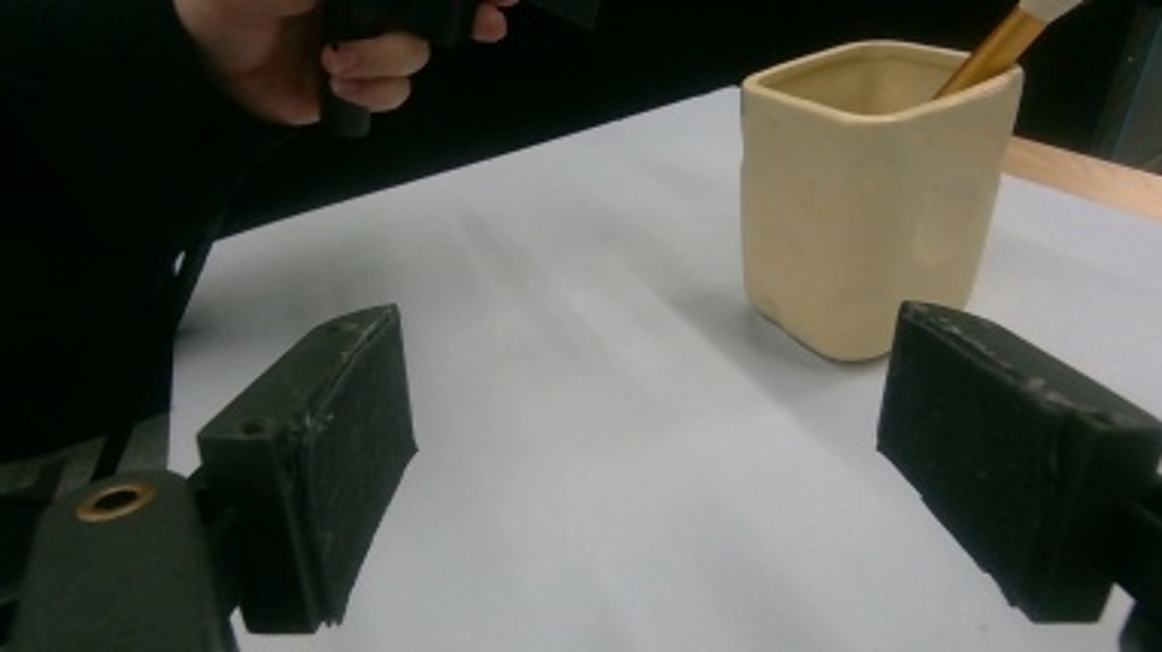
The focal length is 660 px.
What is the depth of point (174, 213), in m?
0.352
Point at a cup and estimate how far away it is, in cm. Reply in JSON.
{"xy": [872, 174], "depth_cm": 23.0}
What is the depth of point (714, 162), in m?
0.489
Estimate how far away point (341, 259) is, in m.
0.443
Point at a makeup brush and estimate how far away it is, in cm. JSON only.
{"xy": [1005, 43], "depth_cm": 23.4}
